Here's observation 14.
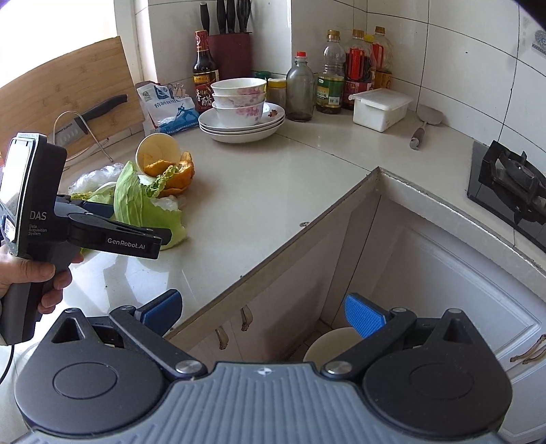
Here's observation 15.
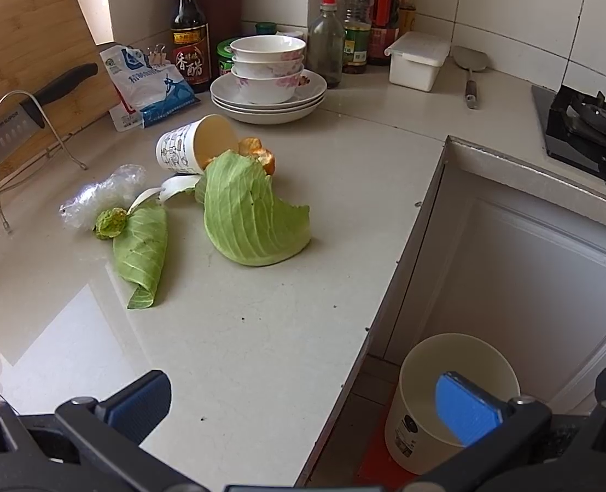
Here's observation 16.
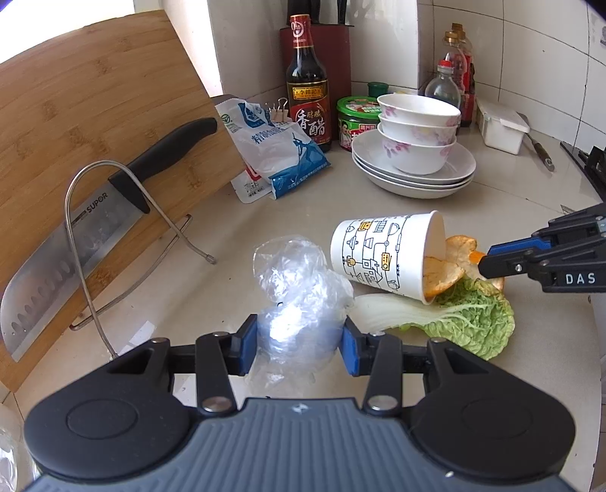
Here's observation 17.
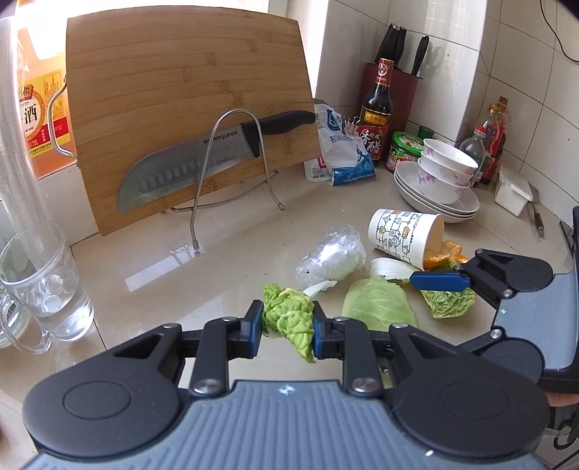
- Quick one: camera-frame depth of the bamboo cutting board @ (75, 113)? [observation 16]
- Approximately 16.8 cm.
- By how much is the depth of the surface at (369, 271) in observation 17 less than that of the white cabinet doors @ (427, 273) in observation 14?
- 18.1 cm.
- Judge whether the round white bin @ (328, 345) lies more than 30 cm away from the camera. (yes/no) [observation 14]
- Yes.
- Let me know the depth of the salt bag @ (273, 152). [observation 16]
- Approximately 35.5 cm.
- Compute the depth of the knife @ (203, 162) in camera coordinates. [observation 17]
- Approximately 28.5 cm.
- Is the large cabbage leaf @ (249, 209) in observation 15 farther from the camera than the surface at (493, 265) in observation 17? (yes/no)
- Yes.
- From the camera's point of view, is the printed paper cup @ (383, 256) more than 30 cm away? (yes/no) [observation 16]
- No.
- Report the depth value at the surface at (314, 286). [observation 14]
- Approximately 68.6 cm.
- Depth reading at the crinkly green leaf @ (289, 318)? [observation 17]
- Approximately 12.2 cm.
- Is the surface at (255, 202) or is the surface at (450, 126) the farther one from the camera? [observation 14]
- The surface at (450, 126).
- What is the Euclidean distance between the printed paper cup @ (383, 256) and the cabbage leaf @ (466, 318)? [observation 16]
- Approximately 7.9 cm.
